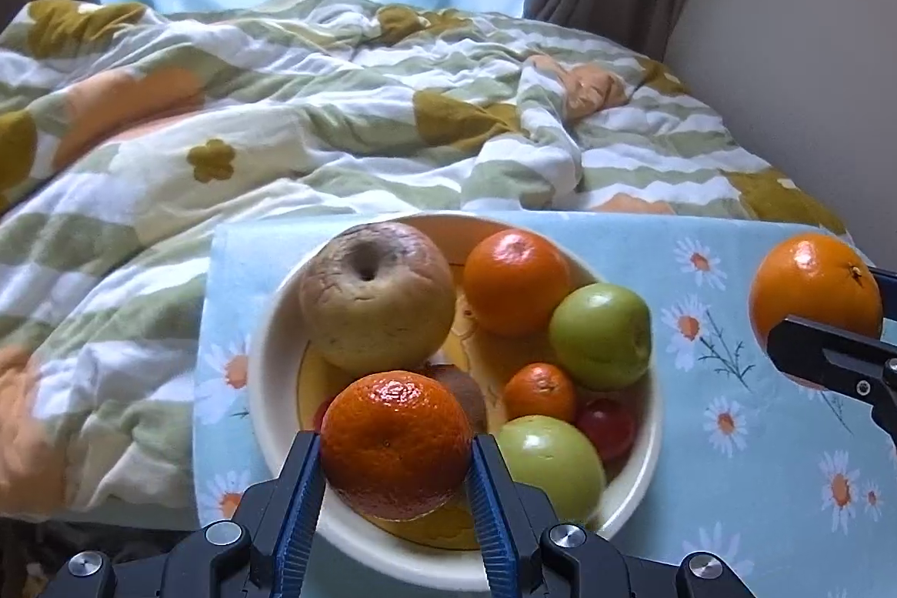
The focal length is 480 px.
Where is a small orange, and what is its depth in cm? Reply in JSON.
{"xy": [397, 443], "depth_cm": 10.5}
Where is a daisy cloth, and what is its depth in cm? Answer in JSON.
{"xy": [747, 547], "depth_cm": 19.5}
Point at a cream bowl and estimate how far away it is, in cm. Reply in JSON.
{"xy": [635, 493], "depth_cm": 18.0}
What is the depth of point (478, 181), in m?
0.52
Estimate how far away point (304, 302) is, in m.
0.20
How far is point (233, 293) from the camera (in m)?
0.27
